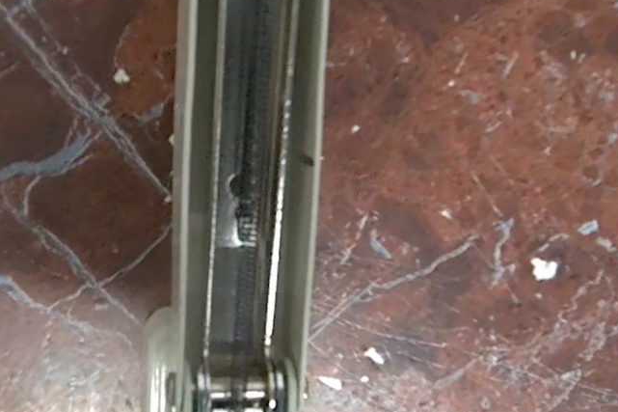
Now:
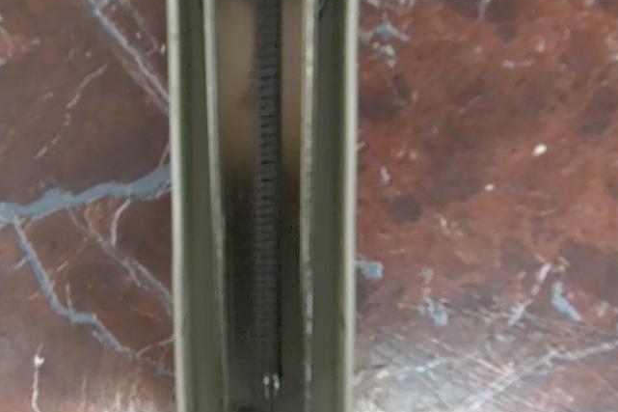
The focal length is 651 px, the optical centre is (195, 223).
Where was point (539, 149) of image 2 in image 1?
[354, 128]
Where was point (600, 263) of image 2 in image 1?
[401, 213]
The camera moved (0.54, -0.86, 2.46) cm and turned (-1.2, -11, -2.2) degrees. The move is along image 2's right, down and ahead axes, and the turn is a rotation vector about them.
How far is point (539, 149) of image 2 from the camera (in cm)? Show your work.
In image 1: (354, 128)
Lens distortion: small
Corrected for the turn = (354, 128) rotated by (1.2, 11, 2.2) degrees = (500, 116)
Disparity in x = 500 − 539 = -39 px
Pixels from centre = 500 − 195 = 305 px
Depth = (focal length × move right − pixels from centre × move ahead) / disparity = (651 × 0.54 − 305 × 2.46) / (-39) = (351.54 − 750.3) / (-39) = -398.76 / (-39) = 10.2 cm
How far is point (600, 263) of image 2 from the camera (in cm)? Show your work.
In image 1: (401, 213)
Lens distortion: small
Corrected for the turn = (401, 213) rotated by (1.2, 11, 2.2) degrees = (550, 209)
Disparity in y = 209 − 263 = -54 px
Pixels from centre = 209 − 223 = -14 px
Depth = (focal length × move down − pixels from centre × move ahead) / disparity = (651 × (-0.86) − (-14) × 2.46) / (-54) = (-559.86 − (-34.44)) / (-54) = -525.42 / (-54) = 9.7 cm
